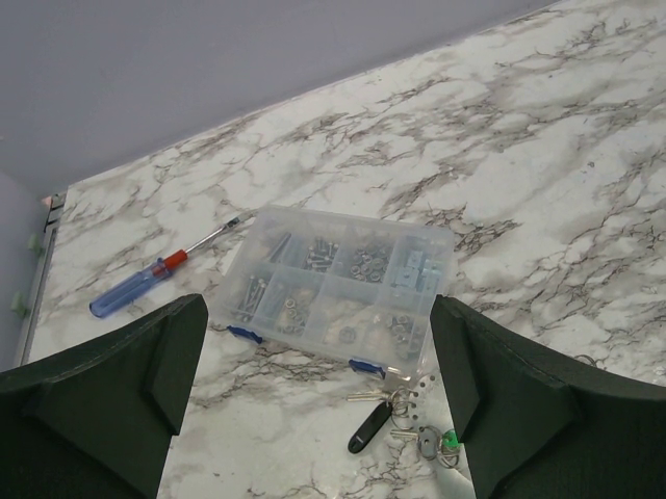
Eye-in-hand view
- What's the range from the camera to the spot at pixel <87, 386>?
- roughly 7.9 cm
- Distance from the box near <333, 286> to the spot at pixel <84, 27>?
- roughly 43.6 cm
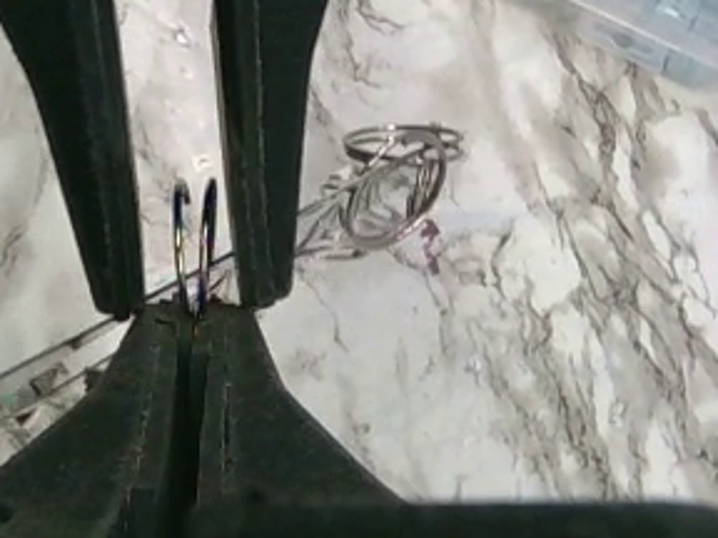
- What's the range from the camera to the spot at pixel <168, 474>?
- roughly 8.2 cm
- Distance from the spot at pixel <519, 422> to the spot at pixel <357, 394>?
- roughly 7.3 cm
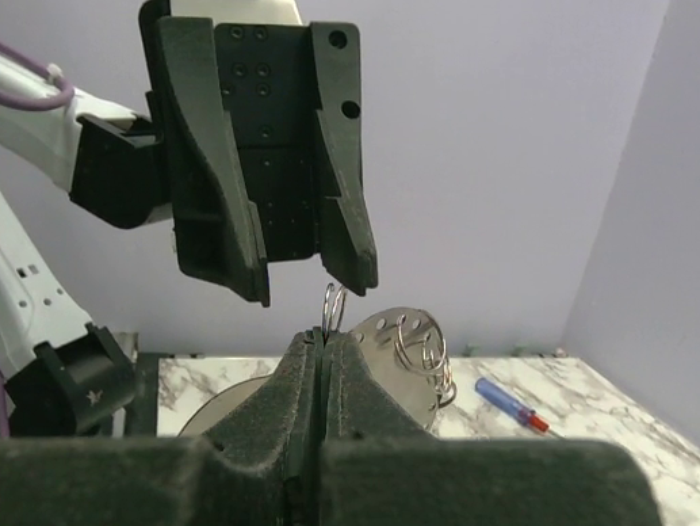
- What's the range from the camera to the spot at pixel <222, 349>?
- roughly 79.2 cm
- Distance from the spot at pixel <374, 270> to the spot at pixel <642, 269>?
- roughly 81.3 cm
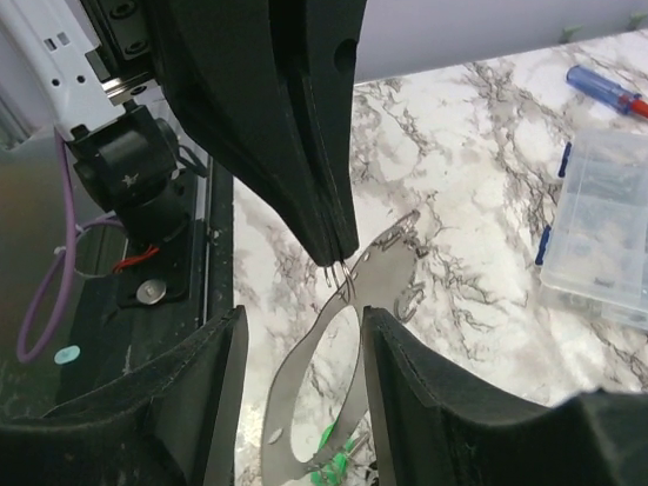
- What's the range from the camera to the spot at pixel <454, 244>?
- roughly 43.9 cm
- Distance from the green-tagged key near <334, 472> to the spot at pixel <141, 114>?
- roughly 32.6 cm
